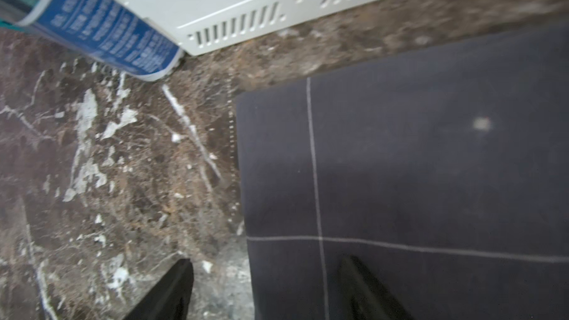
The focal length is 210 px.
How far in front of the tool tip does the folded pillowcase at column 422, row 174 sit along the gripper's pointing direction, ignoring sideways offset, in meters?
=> About 0.015 meters.
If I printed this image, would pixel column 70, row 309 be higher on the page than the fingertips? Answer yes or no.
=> No.
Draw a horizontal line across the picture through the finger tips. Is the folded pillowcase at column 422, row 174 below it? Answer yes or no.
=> No.
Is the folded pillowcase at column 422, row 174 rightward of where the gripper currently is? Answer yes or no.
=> Yes.
